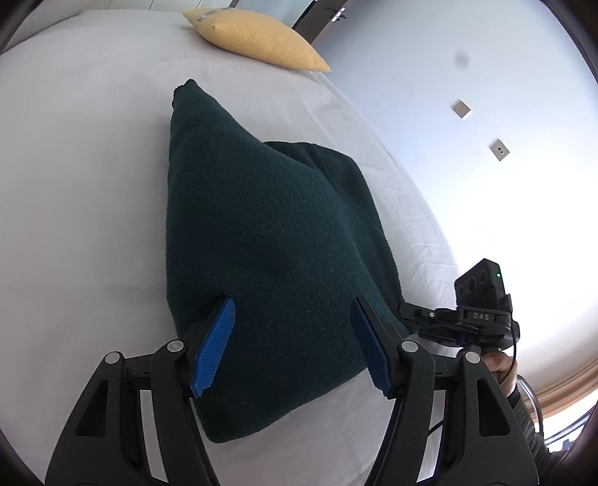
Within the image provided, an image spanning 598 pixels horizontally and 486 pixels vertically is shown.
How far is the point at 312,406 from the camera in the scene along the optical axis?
0.18 meters

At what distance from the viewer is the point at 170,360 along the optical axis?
67 mm

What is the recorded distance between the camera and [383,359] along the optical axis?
0.239 feet

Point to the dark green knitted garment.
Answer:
[261, 268]

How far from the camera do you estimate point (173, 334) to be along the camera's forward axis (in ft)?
0.55

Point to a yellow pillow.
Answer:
(258, 37)

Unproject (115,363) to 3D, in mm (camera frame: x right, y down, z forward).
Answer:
(-66, 45, 58)

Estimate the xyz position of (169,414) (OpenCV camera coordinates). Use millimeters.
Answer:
(-35, 49, 45)

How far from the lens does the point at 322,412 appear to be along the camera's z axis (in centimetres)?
18.5

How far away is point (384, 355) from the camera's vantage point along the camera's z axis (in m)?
0.07

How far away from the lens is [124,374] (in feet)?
0.18

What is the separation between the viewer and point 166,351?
2.81 inches

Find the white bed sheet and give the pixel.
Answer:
(82, 194)
